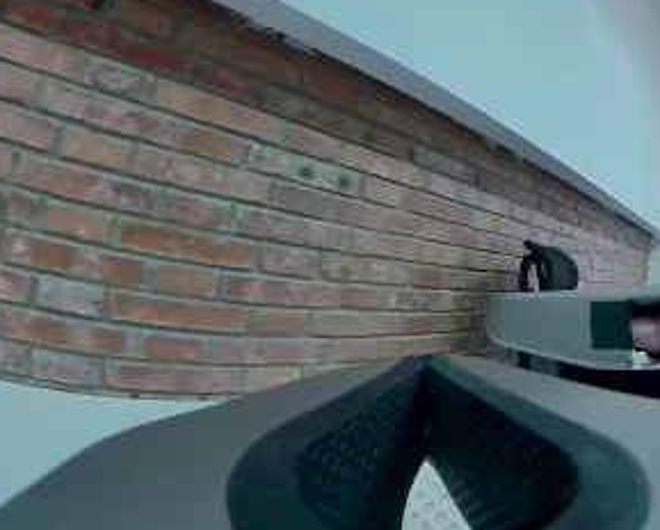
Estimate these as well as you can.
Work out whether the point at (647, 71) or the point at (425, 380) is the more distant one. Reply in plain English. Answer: The point at (647, 71) lies farther out.
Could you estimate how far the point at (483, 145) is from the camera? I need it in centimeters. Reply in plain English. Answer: 85.5 cm, roughly.
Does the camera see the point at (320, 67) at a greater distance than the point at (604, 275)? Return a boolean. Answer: false
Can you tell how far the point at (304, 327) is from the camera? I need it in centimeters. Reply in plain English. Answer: Approximately 71.0 cm.
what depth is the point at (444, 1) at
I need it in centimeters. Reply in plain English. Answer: The camera is 56.0 cm from the point at (444, 1).
